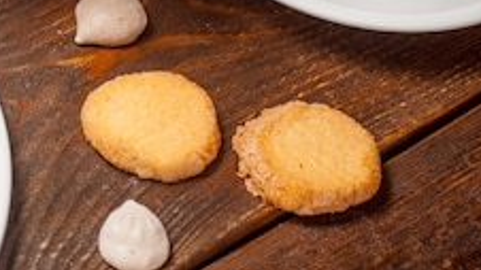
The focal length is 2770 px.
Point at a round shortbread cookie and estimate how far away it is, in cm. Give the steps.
Location: (307, 158)
Edges: (233, 143), (379, 173)
Apparent size = √((379 - 233)² + (173 - 143)²) = 149 px
Real size ≈ 5.0 cm
Depth = focal length × real size / apparent size = 2770 × 5.0 / 149 = 93.0 cm
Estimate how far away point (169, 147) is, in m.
0.921
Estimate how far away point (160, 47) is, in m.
0.959
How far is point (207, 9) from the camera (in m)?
0.968
